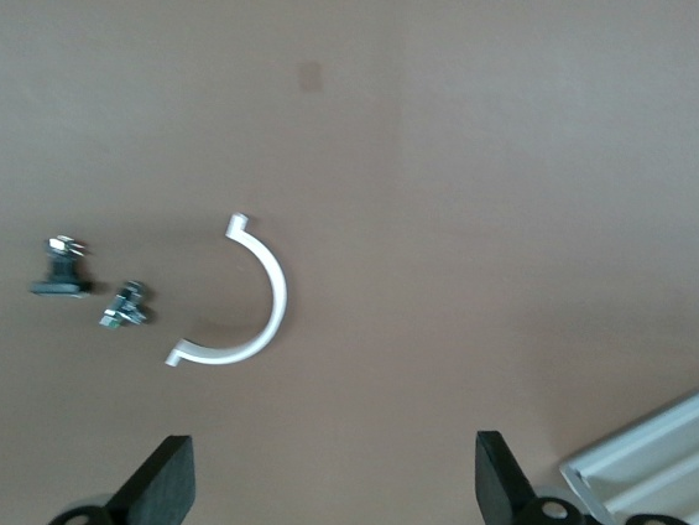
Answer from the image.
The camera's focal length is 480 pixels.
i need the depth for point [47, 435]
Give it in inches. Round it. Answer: 24
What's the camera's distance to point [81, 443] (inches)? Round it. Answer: 24
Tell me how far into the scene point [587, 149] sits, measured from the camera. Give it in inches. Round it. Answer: 20
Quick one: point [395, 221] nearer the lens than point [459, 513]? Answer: Yep.
